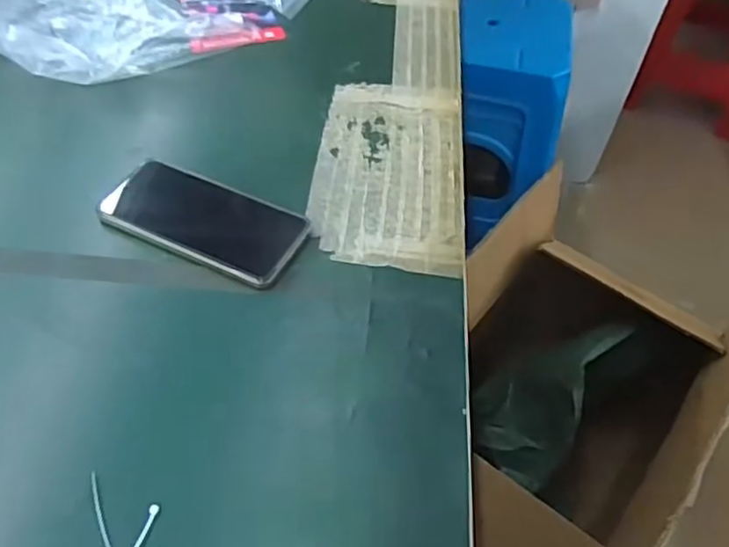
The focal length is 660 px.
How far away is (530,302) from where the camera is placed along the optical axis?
1.234 metres

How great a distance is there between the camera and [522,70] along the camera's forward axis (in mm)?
1052

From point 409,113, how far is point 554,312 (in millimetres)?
697

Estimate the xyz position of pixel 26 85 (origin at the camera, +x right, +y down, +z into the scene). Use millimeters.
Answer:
(-313, -174, 613)

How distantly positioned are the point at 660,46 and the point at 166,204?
148.5cm

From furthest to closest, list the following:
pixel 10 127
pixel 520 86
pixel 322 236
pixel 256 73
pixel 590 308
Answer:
pixel 590 308 > pixel 520 86 > pixel 256 73 > pixel 10 127 > pixel 322 236

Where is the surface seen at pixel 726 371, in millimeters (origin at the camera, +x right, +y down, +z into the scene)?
(460, 125, 841)

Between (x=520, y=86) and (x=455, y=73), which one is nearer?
(x=455, y=73)

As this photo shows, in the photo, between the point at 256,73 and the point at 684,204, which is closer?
the point at 256,73

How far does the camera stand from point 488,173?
1.663m

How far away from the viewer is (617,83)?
4.638 ft

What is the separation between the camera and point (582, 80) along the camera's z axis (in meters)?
1.402

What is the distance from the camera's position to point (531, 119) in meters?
1.088

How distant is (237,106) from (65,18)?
18.7 centimetres

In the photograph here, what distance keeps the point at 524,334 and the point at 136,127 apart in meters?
0.833

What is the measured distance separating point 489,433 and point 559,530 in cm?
38.2

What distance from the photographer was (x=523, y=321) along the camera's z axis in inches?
48.74

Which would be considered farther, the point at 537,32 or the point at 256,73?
the point at 537,32

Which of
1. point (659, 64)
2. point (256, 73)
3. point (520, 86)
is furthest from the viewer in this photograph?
point (659, 64)

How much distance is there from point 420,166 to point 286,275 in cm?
16.9

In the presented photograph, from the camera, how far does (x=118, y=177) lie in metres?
0.598

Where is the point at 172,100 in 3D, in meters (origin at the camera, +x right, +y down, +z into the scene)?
(-0.191, -0.172, 0.659)

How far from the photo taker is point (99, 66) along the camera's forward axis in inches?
24.19
